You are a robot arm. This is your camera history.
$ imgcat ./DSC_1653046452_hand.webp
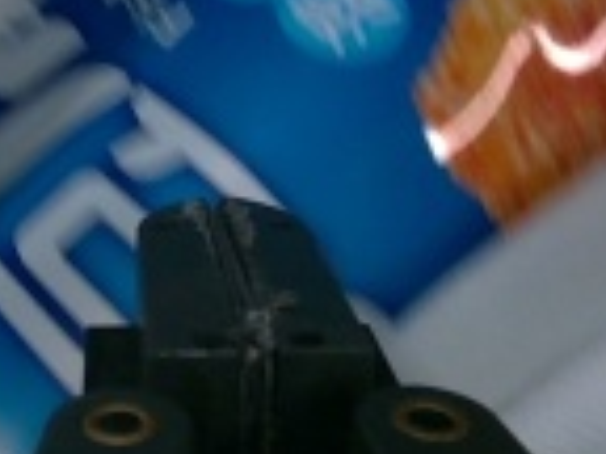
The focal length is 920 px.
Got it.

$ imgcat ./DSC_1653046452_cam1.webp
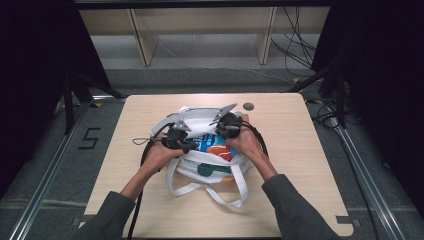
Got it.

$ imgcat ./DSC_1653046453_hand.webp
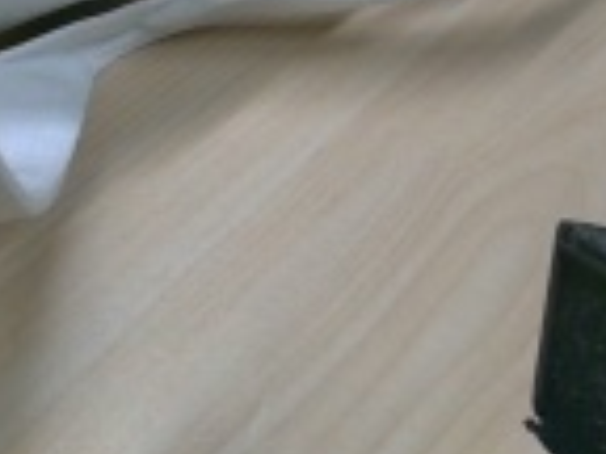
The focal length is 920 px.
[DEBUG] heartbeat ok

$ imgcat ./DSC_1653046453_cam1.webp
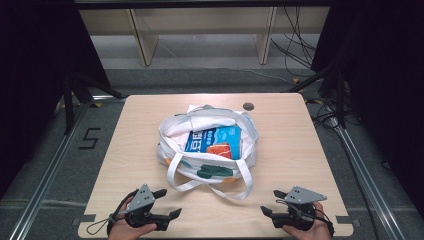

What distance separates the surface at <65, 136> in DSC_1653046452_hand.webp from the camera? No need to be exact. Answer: Roughly 12 cm.
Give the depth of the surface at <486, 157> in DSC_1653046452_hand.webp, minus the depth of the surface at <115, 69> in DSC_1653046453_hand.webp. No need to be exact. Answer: -9 cm.
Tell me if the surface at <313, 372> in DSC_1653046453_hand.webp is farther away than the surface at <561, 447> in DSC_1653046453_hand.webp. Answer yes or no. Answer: Yes.
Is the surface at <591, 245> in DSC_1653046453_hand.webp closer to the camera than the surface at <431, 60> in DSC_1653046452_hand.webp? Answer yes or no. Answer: Yes.
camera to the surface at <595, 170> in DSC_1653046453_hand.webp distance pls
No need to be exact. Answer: Roughly 23 cm.
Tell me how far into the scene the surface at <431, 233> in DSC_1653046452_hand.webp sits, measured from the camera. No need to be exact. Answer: Roughly 12 cm.
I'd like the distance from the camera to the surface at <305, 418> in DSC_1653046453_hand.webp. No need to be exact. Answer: Roughly 17 cm.
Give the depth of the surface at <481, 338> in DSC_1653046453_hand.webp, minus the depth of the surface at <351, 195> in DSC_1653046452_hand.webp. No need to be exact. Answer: 7 cm.
